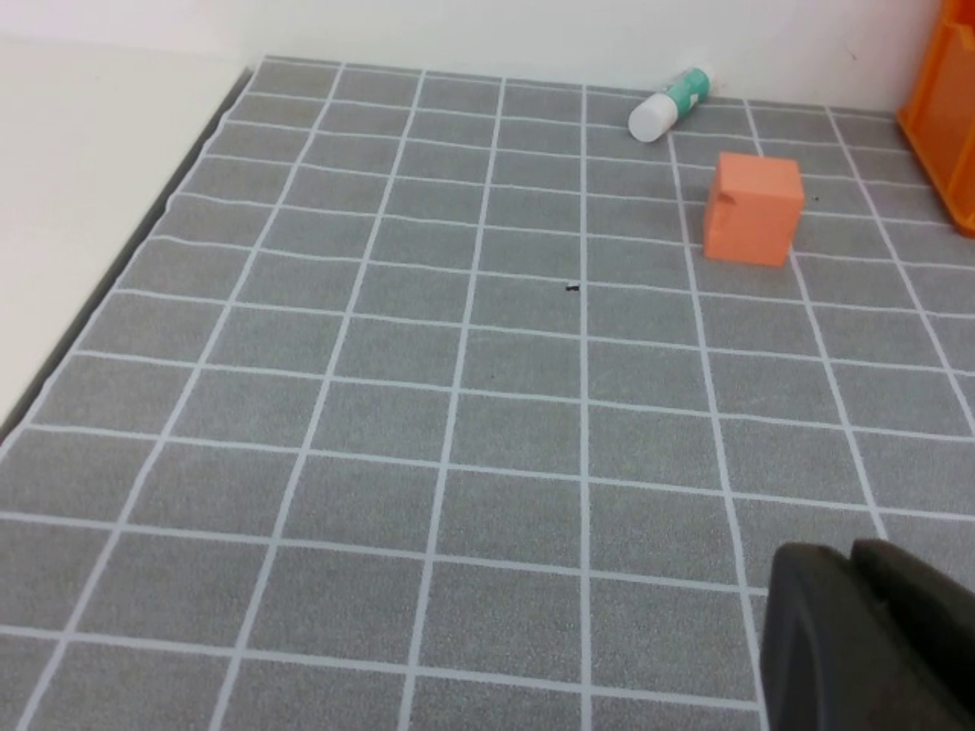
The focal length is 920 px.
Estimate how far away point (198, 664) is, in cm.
25.7
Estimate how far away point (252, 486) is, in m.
0.307
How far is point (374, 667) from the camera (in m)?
0.259
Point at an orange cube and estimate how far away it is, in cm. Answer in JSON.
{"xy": [756, 201], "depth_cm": 40.5}
